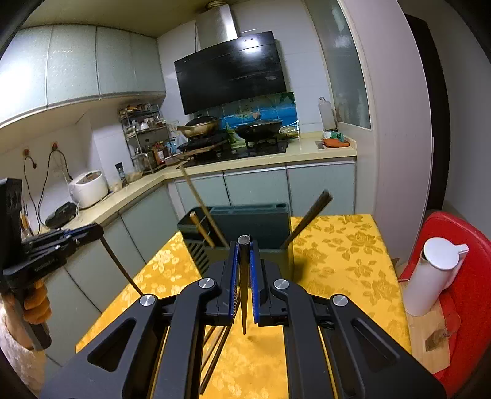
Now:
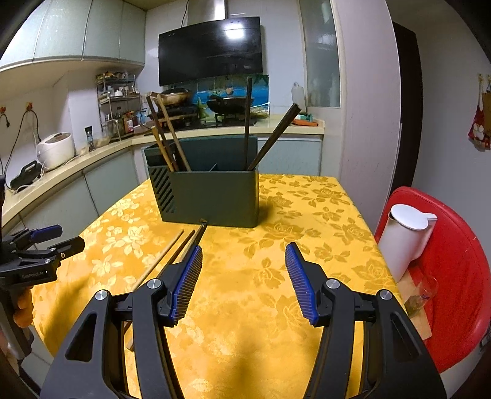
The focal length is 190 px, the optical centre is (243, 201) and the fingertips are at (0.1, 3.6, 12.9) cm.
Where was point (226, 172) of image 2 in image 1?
[260, 250]
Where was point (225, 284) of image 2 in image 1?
[261, 351]
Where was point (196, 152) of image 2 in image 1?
[229, 223]
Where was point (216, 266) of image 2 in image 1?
[254, 332]
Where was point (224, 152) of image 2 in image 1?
[256, 225]
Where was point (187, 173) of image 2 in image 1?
[223, 250]
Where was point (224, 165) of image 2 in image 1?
[258, 236]
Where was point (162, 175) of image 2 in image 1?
[198, 248]
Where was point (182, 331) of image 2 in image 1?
[224, 387]
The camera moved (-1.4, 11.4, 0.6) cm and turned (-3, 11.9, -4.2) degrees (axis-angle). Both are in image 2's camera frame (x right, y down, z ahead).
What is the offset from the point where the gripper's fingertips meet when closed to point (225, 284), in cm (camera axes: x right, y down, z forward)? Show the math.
Same point in image 1: (261, 351)
Lens distortion: too large to triangulate
Estimated depth ≈ 24.1 cm
Right of the camera ≈ -2.5 cm
Down from the camera ≈ 11.4 cm
Offset = (right, down, depth) − fingertips = (-2.5, 11.4, 24.1) − (0.1, 3.6, 12.9) = (-2.6, 7.8, 11.2) cm
Between the fingers? no
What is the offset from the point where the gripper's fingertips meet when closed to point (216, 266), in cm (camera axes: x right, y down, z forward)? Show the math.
Same point in image 1: (254, 332)
Lens distortion: too large to triangulate
Estimated depth ≈ 27.2 cm
Right of the camera ≈ -4.1 cm
Down from the camera ≈ 9.8 cm
Offset = (right, down, depth) − fingertips = (-4.1, 9.8, 27.2) − (0.1, 3.6, 12.9) = (-4.2, 6.2, 14.3) cm
Between the fingers? no
